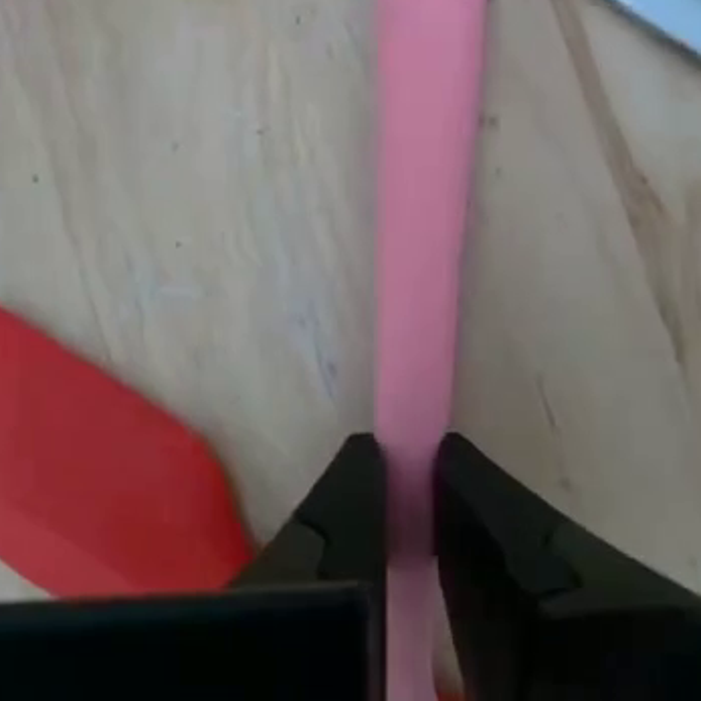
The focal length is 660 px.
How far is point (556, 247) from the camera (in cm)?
10.0
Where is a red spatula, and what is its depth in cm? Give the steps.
Pixel: (65, 469)
Edge pixels: (23, 574), (137, 392)
Apparent span = √((137 - 23)² + (574 - 392)²) = 215 px
True span ≈ 3.7 cm
Depth = focal length × true span / apparent span = 660 × 3.7 / 215 = 11.4 cm
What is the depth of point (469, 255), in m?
0.10
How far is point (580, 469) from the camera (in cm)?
10.0
